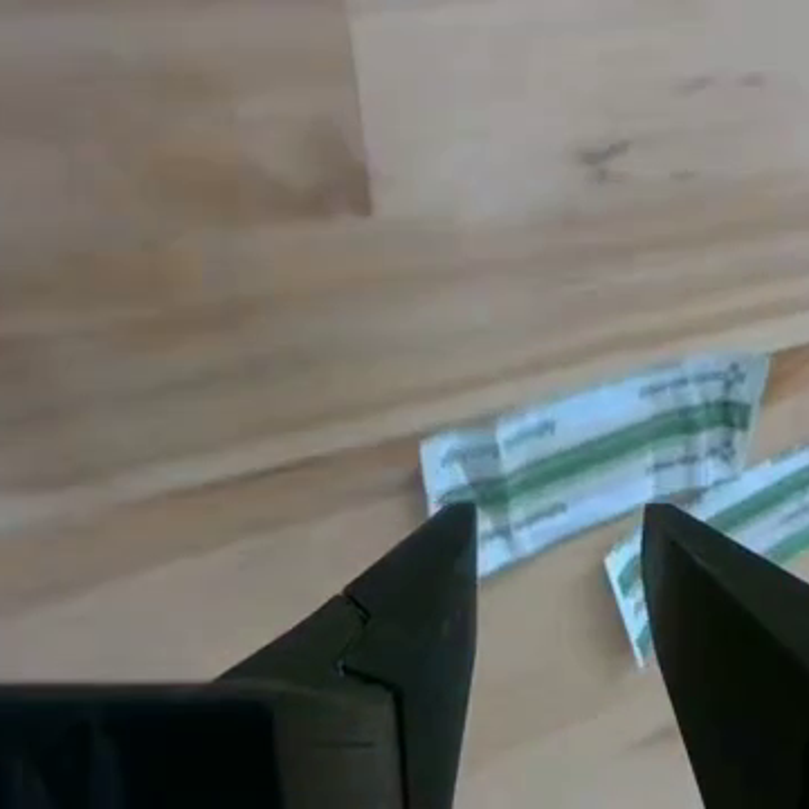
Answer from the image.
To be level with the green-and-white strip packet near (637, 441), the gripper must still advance 6.5 cm.
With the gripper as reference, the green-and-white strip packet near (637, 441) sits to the right.
